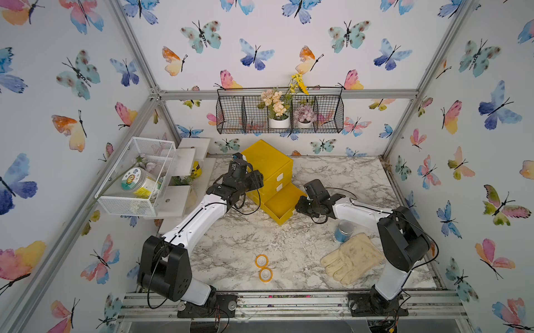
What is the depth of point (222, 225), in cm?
96.5
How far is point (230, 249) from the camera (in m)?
0.893
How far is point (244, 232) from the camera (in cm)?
93.3
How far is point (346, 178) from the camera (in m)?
1.138
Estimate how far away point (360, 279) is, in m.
0.814
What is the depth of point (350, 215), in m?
0.612
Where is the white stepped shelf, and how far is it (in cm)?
(191, 177), 96.8 cm
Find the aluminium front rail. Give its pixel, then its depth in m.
(321, 304), 0.769 m
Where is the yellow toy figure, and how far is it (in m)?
(196, 170), 1.081 m
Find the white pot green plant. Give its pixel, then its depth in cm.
(175, 181), 96.6 cm
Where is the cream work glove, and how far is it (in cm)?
(345, 263), 84.7 cm
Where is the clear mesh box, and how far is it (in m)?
(151, 161), 0.762 m
